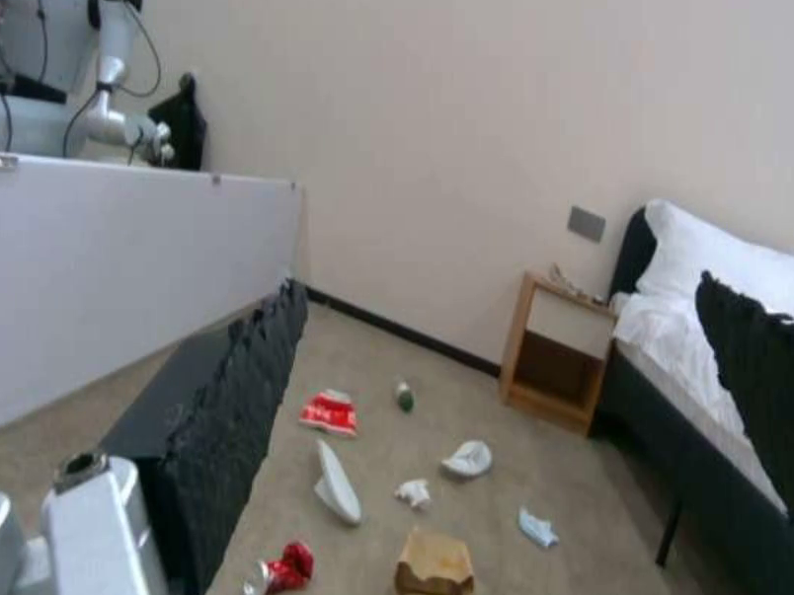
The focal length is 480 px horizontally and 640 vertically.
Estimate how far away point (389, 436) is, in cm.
148.8
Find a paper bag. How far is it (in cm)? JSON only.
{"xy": [434, 569], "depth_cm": 94.2}
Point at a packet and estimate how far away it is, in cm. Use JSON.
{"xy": [331, 412], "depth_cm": 139.3}
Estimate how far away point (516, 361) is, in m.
2.109
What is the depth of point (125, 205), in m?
1.112
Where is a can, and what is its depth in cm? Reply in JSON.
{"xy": [277, 571], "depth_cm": 82.9}
